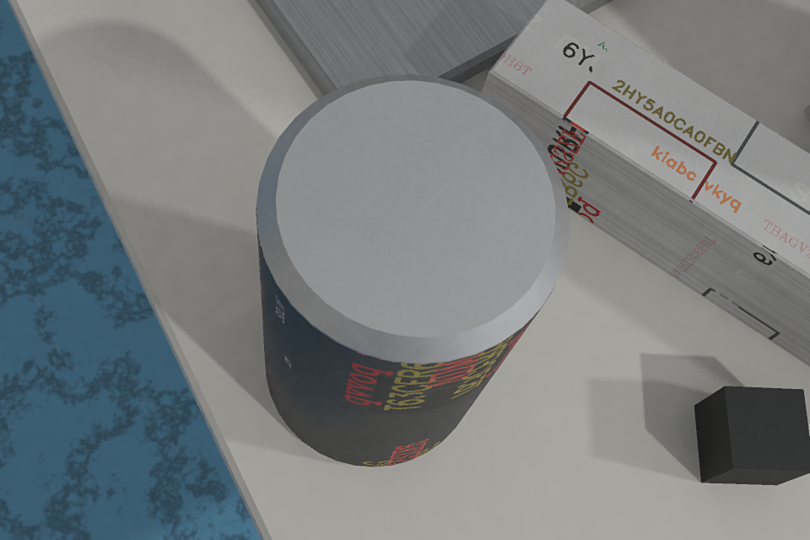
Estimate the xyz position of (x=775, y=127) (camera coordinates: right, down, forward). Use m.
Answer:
(0.135, -0.052, 0.374)

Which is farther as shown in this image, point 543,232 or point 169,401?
point 169,401

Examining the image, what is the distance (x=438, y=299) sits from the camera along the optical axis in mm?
205

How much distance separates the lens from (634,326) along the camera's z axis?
1.114 ft

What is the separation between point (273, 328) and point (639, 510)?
0.468 feet

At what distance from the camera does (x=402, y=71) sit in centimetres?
35.1

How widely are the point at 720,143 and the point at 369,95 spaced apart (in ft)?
0.463

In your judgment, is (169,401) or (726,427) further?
(169,401)

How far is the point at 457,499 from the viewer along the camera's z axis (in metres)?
0.313

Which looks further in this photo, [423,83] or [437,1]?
[437,1]

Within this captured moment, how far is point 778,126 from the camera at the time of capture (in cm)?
37.4

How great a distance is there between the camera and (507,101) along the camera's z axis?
12.72 inches

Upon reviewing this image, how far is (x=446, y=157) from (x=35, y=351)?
828mm

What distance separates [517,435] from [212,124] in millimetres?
145

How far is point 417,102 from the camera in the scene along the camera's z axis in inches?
8.67

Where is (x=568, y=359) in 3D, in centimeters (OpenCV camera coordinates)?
(5.3, 2.9, 33.3)

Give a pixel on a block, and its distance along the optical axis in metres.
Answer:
[753, 435], 0.304 metres

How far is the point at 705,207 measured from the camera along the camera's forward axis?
30.7 centimetres
